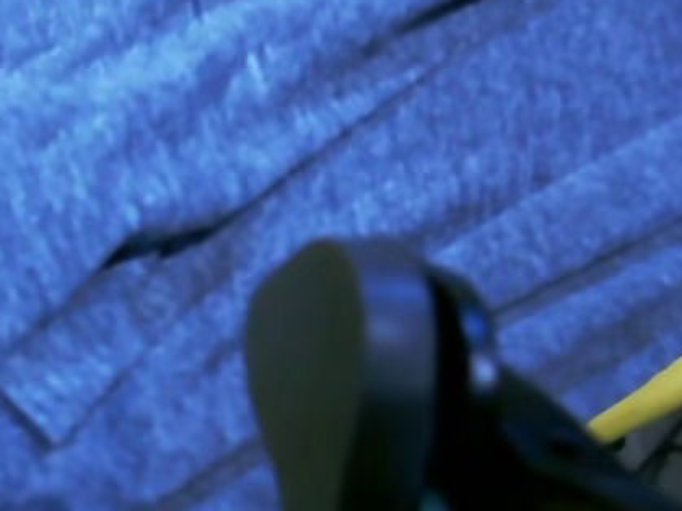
* **the point at (x=145, y=261) distance from lens:** 0.22 m
* **the point at (x=666, y=217) depth value:** 0.29 m
* **range to the point at (x=96, y=415):** 0.21 m
* **far object the point at (x=329, y=20) vs the point at (x=637, y=160):** the point at (x=637, y=160)
* **the point at (x=326, y=476) range from camera:** 0.09 m
